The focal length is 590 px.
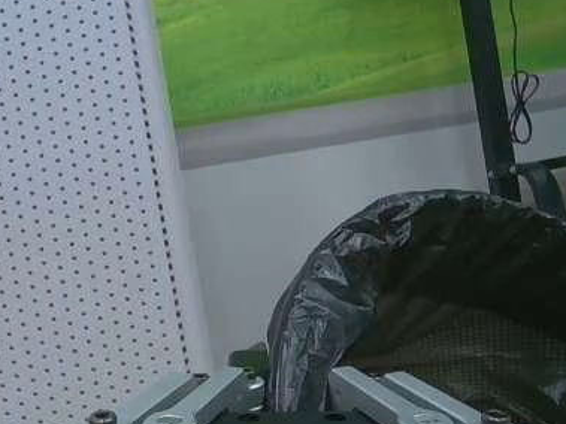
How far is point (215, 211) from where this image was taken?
1.202 meters

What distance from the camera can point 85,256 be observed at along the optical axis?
65.2 cm

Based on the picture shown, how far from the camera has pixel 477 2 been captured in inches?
44.77

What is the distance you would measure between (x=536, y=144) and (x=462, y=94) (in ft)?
0.650

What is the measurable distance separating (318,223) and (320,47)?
14.46 inches

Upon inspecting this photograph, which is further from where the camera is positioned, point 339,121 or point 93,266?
point 339,121

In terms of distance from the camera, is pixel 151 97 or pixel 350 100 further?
pixel 350 100

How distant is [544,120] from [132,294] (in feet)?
3.358

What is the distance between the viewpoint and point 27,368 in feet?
2.097

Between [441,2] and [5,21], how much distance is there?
3.065ft

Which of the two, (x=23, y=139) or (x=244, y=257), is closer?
(x=23, y=139)

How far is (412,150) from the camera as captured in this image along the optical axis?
1.263 m

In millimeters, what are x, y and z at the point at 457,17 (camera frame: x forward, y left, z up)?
(1282, -371, 415)

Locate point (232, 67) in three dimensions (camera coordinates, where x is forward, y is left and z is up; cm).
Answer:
(121.1, 10.5, 29.5)

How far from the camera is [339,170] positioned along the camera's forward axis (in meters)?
1.240

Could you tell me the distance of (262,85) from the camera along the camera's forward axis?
1.220m

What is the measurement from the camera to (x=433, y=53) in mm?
1273

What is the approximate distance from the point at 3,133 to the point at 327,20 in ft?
2.586

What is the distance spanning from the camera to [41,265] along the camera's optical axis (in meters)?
0.644

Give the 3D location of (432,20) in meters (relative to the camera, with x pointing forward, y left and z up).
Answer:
(1.274, -0.315, 0.406)

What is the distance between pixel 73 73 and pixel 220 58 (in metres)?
0.585
